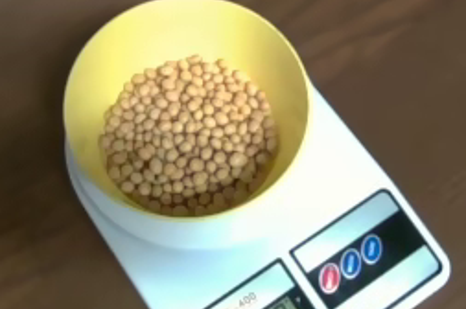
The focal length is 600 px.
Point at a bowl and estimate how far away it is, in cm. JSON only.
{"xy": [175, 28], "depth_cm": 32.3}
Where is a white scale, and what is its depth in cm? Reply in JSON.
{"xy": [269, 306], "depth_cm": 32.0}
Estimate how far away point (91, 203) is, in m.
0.335
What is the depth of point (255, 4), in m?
0.406
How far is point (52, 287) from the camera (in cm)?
34.6
